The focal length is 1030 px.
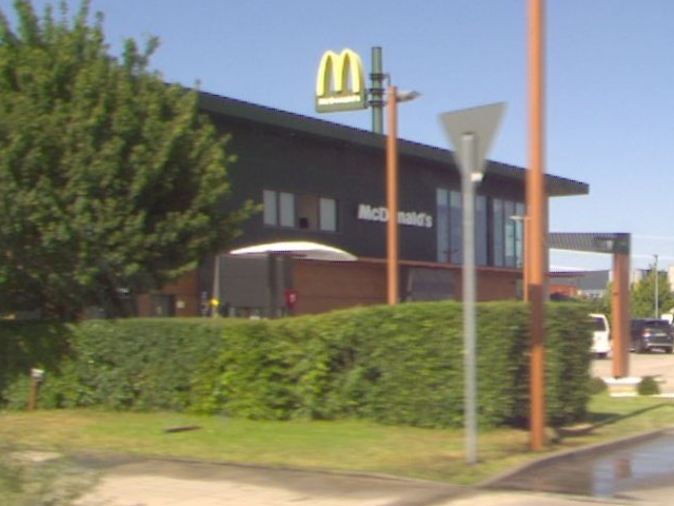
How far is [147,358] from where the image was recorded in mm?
16730

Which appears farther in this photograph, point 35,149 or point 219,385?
point 35,149

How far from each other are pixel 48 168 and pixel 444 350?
743 centimetres

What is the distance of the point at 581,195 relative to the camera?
61.4m

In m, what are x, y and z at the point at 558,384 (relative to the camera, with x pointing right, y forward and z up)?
(2.74, 12.52, -1.55)

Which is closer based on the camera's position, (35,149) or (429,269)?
(35,149)

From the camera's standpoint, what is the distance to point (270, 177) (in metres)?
44.0

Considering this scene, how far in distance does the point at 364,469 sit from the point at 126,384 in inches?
313

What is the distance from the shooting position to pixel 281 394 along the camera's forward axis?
49.4ft

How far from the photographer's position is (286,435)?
12.8 metres

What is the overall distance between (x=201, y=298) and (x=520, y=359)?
2909cm

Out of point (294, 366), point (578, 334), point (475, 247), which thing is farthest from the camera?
point (294, 366)

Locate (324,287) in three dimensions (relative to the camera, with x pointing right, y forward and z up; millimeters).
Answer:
(-412, 46007, -1467)

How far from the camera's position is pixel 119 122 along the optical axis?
17490 millimetres

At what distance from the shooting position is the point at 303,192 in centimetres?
4542

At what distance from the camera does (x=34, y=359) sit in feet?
58.5

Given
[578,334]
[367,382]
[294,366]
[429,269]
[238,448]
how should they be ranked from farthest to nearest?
[429,269], [294,366], [367,382], [578,334], [238,448]

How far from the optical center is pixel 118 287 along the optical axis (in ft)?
58.0

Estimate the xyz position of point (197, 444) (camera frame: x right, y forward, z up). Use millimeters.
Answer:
(-1548, 12195, -2104)

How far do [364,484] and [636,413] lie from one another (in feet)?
21.9

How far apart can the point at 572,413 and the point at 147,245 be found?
7.61m

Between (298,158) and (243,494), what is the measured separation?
36.8 meters

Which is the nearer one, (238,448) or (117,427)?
(238,448)
